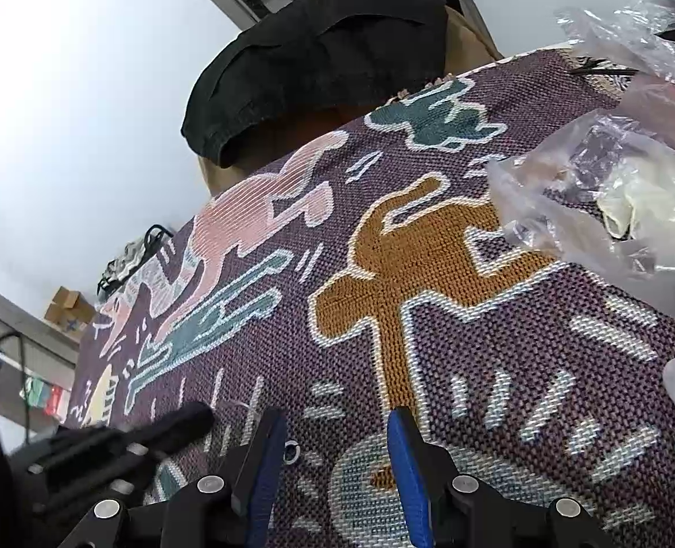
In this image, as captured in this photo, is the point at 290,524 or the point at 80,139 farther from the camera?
the point at 80,139

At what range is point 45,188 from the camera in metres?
1.501

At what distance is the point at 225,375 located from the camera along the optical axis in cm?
23.8

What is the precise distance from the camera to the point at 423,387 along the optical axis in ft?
0.496

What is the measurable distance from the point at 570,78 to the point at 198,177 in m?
1.751

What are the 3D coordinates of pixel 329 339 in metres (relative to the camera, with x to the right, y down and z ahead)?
(-0.005, 0.038, 0.202)

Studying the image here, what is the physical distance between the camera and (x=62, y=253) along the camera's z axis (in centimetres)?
184.5

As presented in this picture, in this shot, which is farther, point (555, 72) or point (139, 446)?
point (555, 72)

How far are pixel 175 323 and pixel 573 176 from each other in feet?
1.164

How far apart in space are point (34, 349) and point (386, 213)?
10.454 feet

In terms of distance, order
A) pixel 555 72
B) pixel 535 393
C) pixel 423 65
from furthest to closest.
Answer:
pixel 423 65, pixel 555 72, pixel 535 393

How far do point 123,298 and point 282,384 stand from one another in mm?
393

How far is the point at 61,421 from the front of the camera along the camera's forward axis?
249.6 cm

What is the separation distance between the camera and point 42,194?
1.522 m

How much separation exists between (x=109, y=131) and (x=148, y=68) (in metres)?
0.389

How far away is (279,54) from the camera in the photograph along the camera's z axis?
48.1 cm

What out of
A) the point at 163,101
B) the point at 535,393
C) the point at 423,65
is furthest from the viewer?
the point at 163,101

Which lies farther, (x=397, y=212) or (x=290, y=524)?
(x=397, y=212)

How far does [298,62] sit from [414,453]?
0.558m

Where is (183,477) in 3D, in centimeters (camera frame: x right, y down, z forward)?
(-10.9, 13.8, 20.0)

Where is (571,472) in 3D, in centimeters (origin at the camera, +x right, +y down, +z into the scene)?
(8.7, 6.8, 9.3)

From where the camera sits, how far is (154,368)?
30.9 cm

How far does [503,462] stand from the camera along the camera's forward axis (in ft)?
0.362
